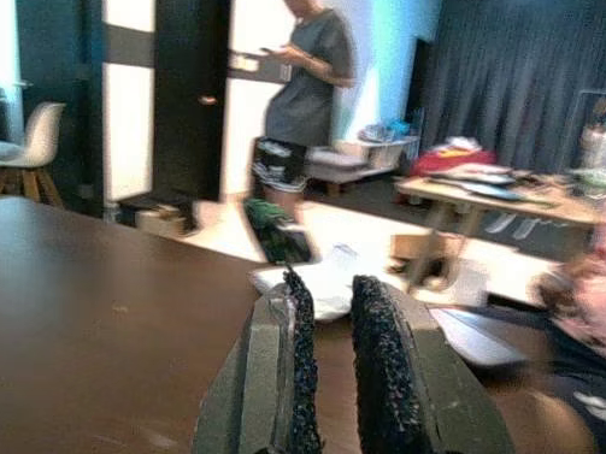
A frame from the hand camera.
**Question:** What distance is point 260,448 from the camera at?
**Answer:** 6.4 cm

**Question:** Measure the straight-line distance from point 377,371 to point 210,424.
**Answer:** 2.9 cm

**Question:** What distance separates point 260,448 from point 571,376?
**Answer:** 97.0 cm

